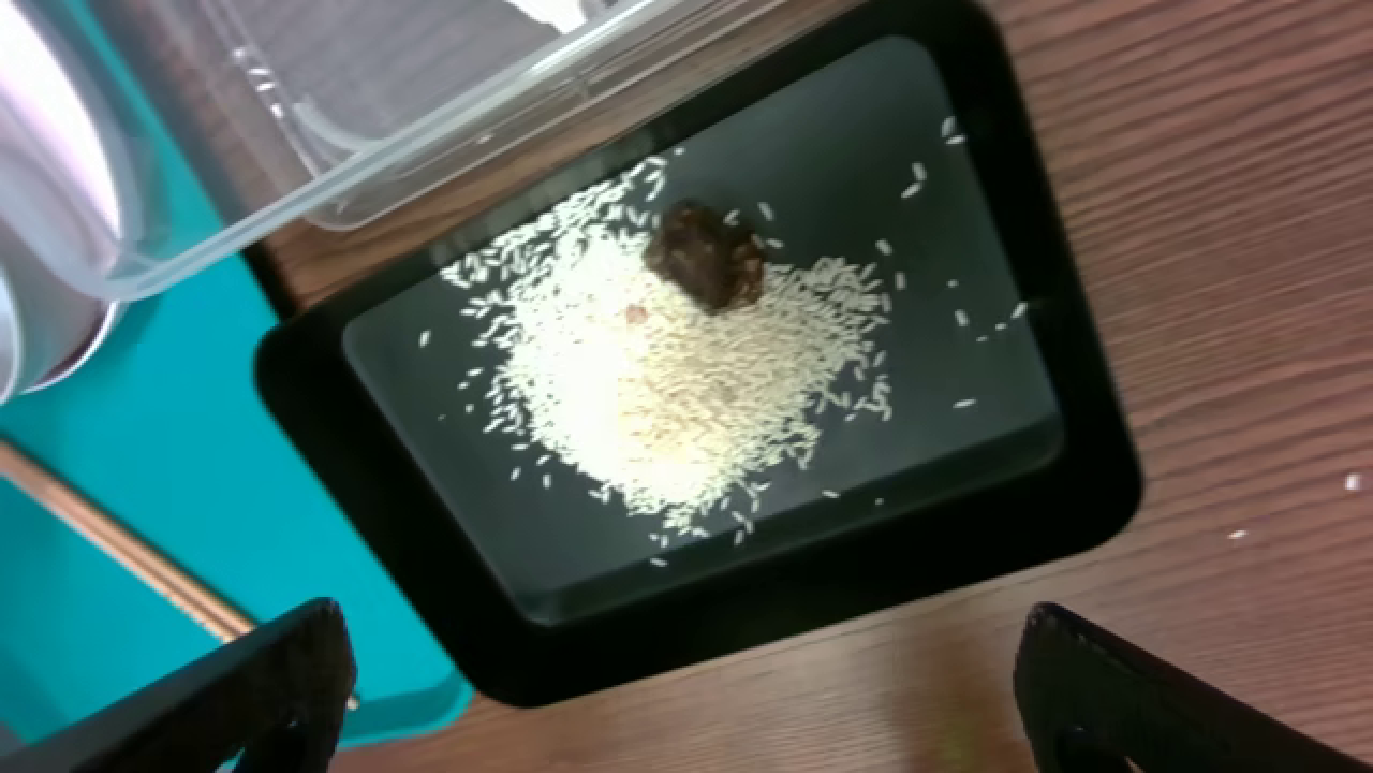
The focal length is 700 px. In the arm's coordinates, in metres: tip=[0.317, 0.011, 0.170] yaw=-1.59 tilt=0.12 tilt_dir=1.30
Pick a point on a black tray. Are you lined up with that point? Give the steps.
Black tray: pixel (990, 490)
Where the gripper would land: (738, 305)
Error right in the picture ~ 0.099 m
Error up in the picture ~ -0.074 m
Picture right, in the arm's axes = (cos(yaw), sin(yaw)) = (cos(-1.59), sin(-1.59)) = (-0.019, -1.000)
Picture up, in the arm's axes = (-sin(yaw), cos(yaw)) = (1.000, -0.019)
Move = error right * picture right + error up * picture up = 0.099 * (-0.019, -1.000) + (-0.074) * (1.000, -0.019) = (-0.076, -0.098) m
New position = tip + move = (0.317, 0.011) + (-0.076, -0.098) = (0.241, -0.087) m
Distance to move = sqrt((-0.076)**2 + (-0.098)**2) = 0.124 m
Lined up (within 0.02 m)? 0.124 >= 0.02, so no
